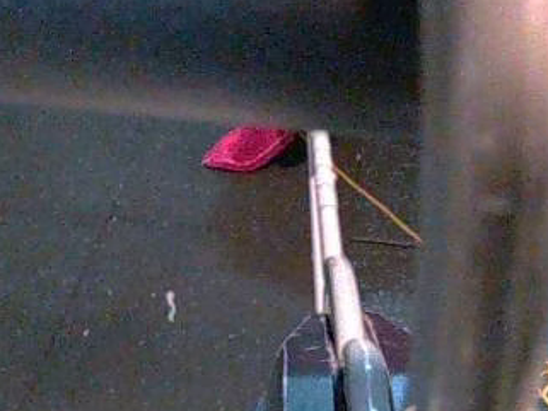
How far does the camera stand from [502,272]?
49mm

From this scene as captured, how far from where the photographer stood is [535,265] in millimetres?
49

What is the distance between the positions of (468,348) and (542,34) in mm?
24

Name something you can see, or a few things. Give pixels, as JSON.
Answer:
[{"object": "thin grey metal hanger", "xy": [490, 234]}]

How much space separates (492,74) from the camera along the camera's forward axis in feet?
0.16

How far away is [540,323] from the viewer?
5.0 centimetres

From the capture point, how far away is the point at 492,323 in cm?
5.0

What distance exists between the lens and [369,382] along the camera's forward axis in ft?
0.25

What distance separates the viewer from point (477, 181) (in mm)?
49

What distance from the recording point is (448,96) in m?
0.05

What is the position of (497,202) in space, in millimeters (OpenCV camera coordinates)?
(16, 0, 48)

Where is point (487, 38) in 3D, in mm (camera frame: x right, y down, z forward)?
(15, -12, 49)
